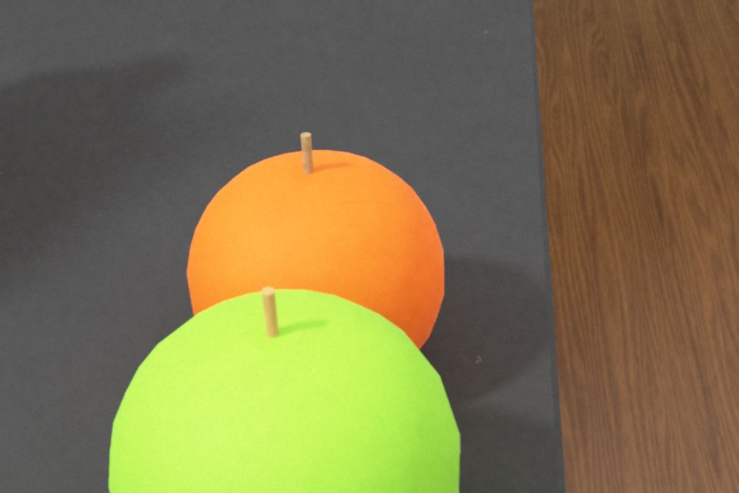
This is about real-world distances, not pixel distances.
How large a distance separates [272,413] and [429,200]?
0.608 ft

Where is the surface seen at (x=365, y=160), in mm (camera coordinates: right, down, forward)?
(-1, -22, 286)

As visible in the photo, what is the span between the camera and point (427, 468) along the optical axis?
0.210 m

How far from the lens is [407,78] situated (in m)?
0.455

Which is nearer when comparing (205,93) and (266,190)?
(266,190)

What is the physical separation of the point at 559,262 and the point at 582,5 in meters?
1.009

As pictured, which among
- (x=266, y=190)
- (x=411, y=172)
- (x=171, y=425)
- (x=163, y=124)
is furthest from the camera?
(x=163, y=124)

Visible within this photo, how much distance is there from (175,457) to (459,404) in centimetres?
10.7

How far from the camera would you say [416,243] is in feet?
0.890

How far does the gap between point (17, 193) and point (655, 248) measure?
1.424m

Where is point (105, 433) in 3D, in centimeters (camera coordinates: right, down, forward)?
(-6.8, 4.8, 28.9)

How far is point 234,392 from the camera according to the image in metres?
0.204

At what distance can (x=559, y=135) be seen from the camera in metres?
2.009

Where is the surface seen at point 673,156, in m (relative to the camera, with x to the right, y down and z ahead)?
(0.521, -0.153, 1.929)

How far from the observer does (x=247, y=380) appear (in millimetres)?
205

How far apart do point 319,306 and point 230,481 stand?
42mm

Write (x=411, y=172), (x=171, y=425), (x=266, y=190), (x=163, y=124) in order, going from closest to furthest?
(x=171, y=425), (x=266, y=190), (x=411, y=172), (x=163, y=124)

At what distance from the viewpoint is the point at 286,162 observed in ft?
0.920

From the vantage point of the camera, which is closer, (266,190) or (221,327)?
(221,327)

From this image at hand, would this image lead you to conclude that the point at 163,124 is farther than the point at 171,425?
Yes

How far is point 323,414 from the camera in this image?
7.94 inches

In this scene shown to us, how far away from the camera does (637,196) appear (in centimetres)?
182.7
